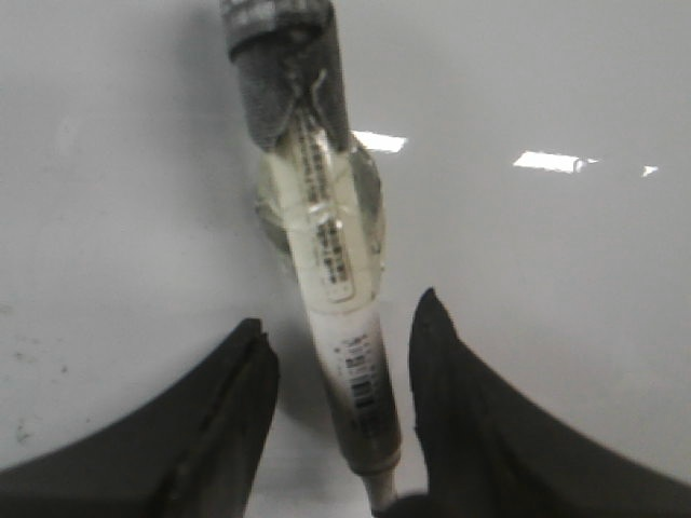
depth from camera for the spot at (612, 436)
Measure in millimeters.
I'd say 170 millimeters.
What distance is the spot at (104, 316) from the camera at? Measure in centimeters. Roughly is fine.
Around 12 centimeters.
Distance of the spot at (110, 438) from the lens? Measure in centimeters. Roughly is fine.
That's 7 centimeters.
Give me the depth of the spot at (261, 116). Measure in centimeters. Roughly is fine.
Maybe 10 centimeters.
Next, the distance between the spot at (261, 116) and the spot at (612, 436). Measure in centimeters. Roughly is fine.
About 15 centimeters, straight-line.
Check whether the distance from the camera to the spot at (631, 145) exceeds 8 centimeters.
Yes
